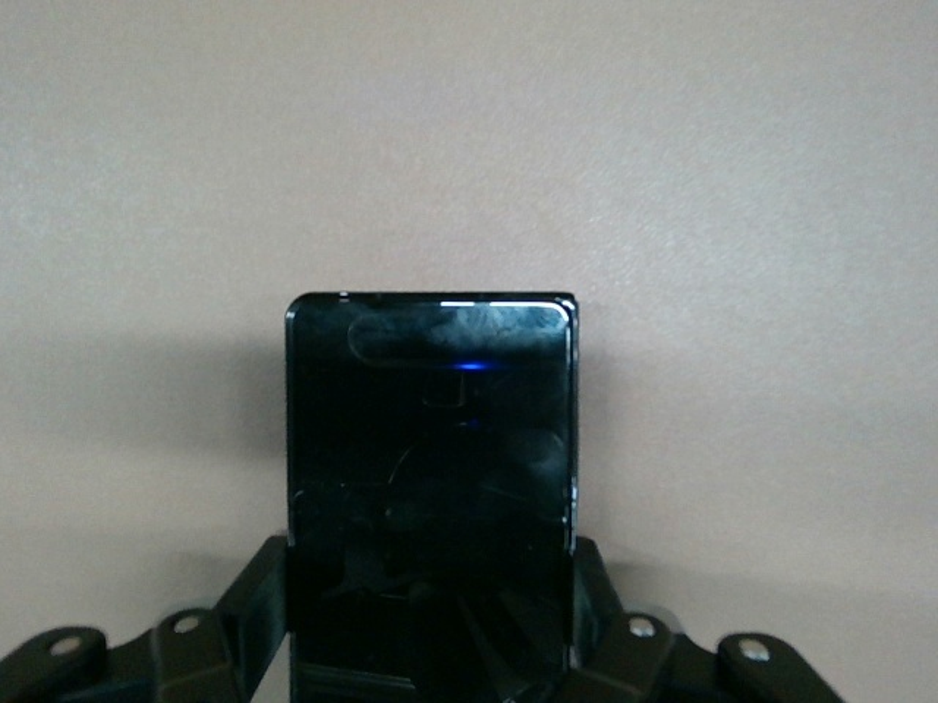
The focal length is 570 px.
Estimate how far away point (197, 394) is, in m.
0.155
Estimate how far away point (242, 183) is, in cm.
15.1
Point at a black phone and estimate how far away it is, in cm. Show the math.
Pixel: (431, 402)
Endpoints: (289, 497), (575, 497)
Apparent span = 575 - 289 = 286 px
Physical span ≈ 6.7 cm
Depth = focal length * physical span / apparent span = 570 * 6.7 / 286 = 13.4 cm
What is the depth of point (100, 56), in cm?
15.2
